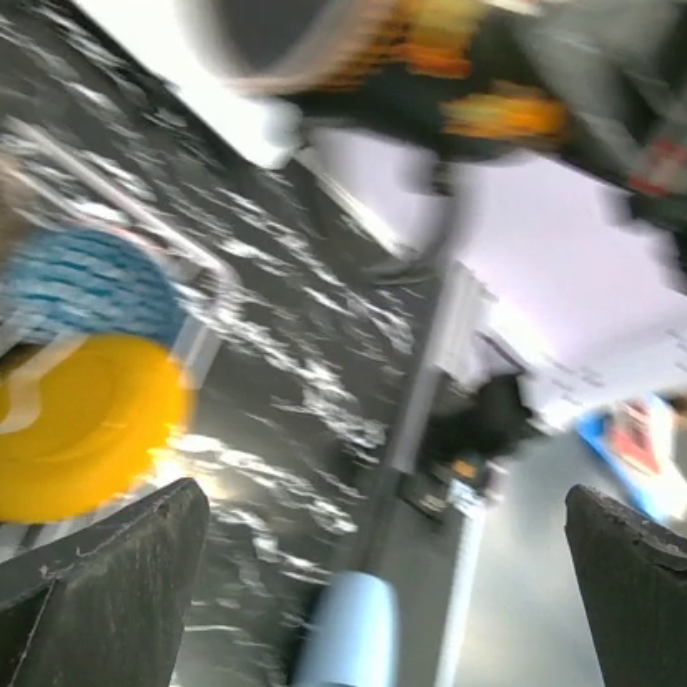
(1) Because of the yellow plate at (x=113, y=395), which side of the frame is the safe lane, right or left?
Solution: Right.
(2) When the yellow plate at (x=113, y=395) is dragged toward the photo's centre, which side of it leads, left or right?
Solution: Right.
